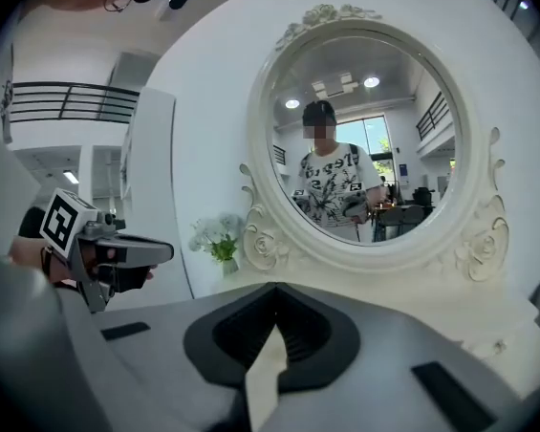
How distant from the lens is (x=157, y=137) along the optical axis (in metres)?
0.683

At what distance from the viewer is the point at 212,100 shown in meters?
0.501

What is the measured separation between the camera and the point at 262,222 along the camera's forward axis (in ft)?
1.258

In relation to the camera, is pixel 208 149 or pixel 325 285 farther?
pixel 208 149

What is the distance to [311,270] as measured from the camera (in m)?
0.325

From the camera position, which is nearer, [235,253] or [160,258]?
[160,258]

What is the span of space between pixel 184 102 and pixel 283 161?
2.650ft

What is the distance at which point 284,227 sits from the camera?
0.334m

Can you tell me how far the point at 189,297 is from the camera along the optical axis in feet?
2.819

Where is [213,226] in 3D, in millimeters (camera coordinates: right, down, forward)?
(-149, 27, 370)

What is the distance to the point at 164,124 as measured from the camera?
27.86 inches

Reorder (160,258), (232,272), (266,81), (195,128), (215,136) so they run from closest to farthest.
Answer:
(160,258)
(266,81)
(232,272)
(215,136)
(195,128)

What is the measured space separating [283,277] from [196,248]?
251 millimetres

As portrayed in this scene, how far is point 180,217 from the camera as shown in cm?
79.2

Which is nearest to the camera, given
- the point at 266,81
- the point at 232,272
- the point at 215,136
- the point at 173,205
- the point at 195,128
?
the point at 266,81

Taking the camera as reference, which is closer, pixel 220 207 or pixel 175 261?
pixel 220 207

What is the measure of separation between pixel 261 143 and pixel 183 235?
746 millimetres

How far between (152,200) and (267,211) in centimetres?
75.1

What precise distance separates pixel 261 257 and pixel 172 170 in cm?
80.6

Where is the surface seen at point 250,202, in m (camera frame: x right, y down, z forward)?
(-0.053, -0.038, 0.399)

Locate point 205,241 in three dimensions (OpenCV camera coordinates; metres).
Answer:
(-0.170, 0.068, 0.366)

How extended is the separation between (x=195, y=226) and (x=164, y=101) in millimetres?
952

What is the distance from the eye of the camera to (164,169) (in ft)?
2.455
